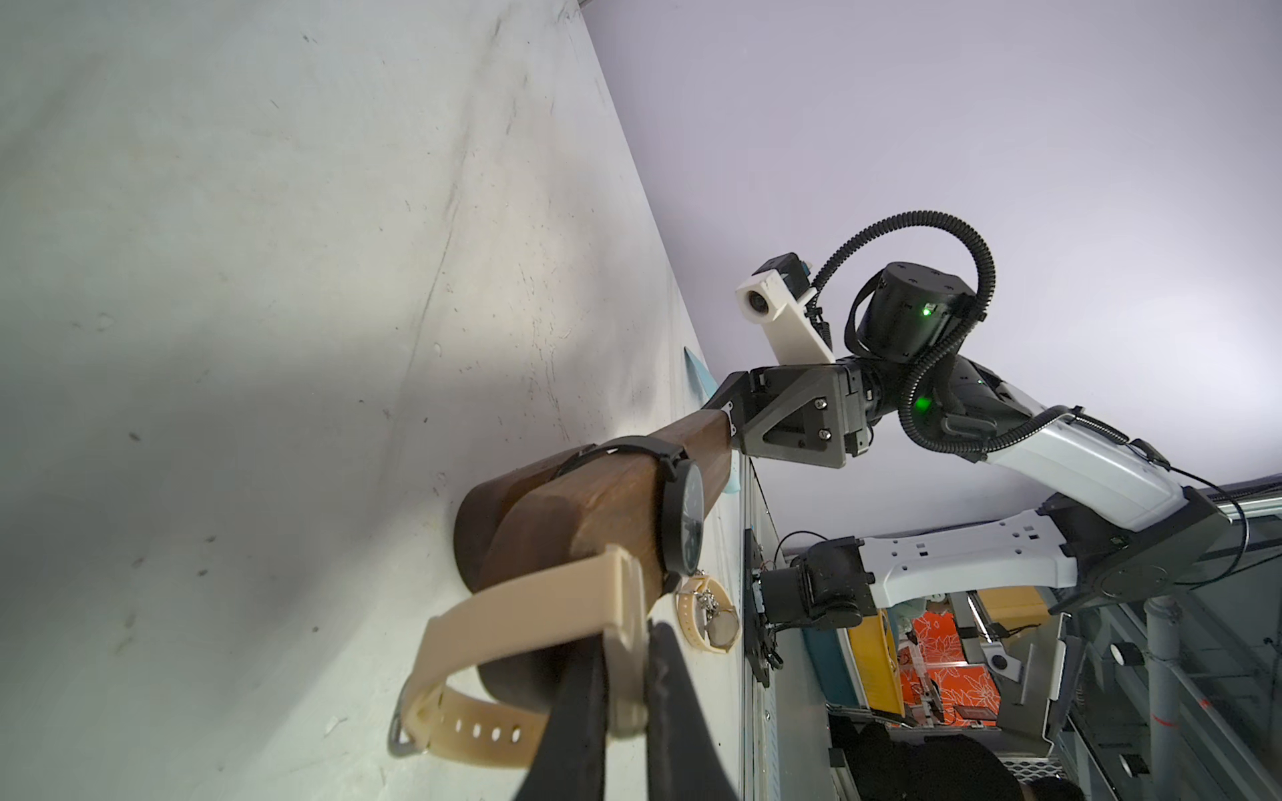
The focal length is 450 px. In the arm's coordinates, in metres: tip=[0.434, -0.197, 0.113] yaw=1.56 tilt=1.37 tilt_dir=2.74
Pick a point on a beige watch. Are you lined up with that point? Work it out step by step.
Beige watch: at (581, 599)
Where the gripper would land if lowered straight down: (341, 683)
Offset right in the image ≈ -0.022 m, ignoring height (the point only appears right of the landing spot because of the viewpoint)
Offset up in the image ≈ 0.004 m
Image right, in the arm's axes = (cos(yaw), sin(yaw)) = (cos(1.56), sin(1.56)) = (0.011, 1.000)
Image up, in the arm's axes = (-sin(yaw), cos(yaw)) = (-1.000, 0.011)
Move = offset right × image right + offset up × image up = -0.022 × (0.011, 1.000) + 0.004 × (-1.000, 0.011) = (-0.004, -0.022) m
Goal = tip + move = (0.434, -0.197) + (-0.004, -0.022) = (0.430, -0.219) m
Distance to move = √((-0.004)² + (-0.022)²) = 0.022 m
Lined up (within 0.02 m)? 0.022 ≥ 0.02, so no
